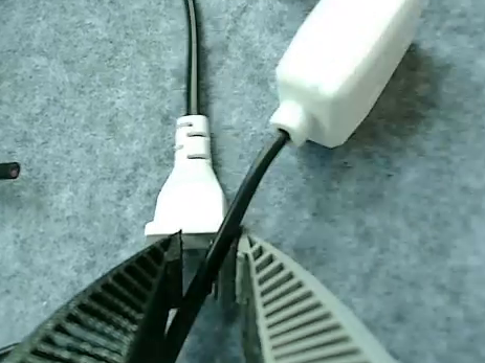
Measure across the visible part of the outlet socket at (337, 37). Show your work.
Actual size ~ 2.8 cm
Endpoints: (306, 18), (394, 71)
Apparent size = sqrt((394 - 306)**2 + (71 - 18)**2) = 103 px
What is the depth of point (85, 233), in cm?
13.9
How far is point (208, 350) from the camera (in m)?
0.122
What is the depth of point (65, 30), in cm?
16.6
